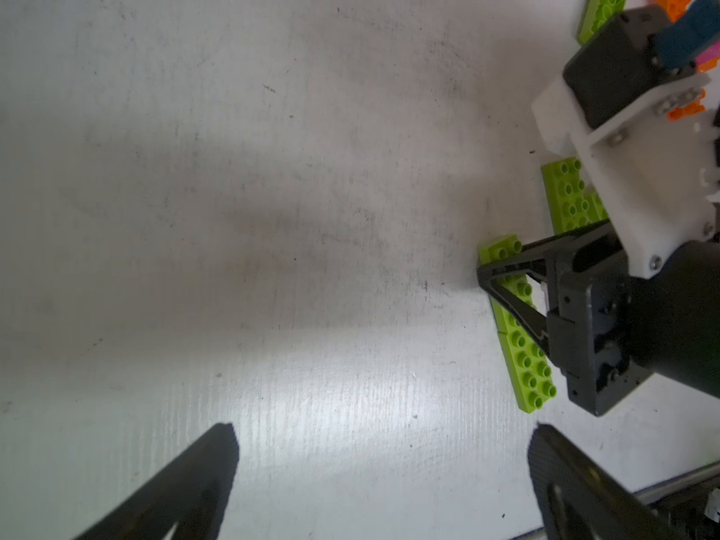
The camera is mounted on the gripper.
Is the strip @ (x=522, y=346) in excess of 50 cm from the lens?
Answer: no
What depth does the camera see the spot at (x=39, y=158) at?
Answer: 14.5 cm
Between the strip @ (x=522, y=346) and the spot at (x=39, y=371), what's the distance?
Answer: 27.2 cm
